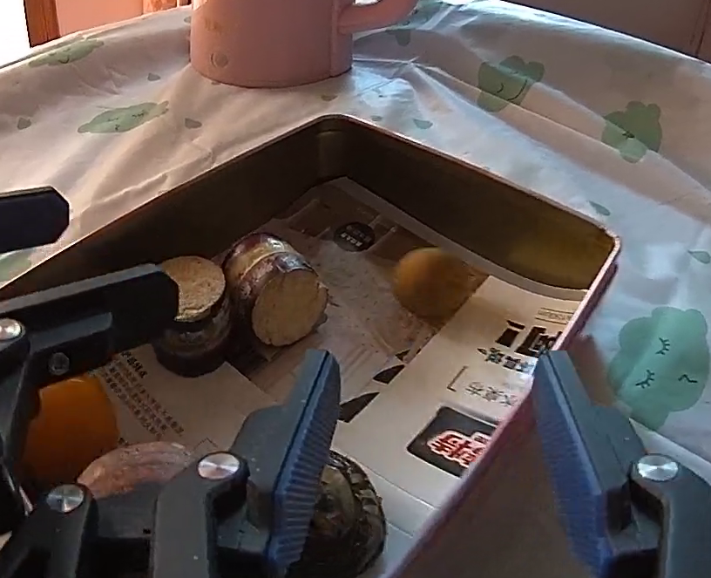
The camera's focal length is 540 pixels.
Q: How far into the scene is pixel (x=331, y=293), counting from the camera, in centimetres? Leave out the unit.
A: 22.4
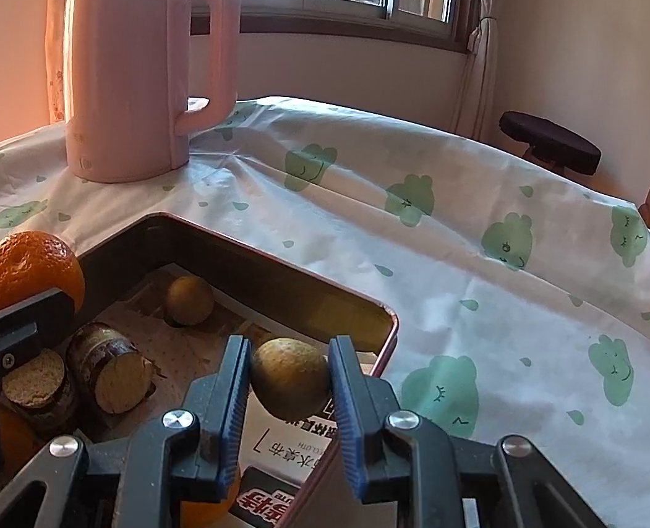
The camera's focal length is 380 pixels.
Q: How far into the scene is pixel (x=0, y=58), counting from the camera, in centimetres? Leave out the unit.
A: 57.2
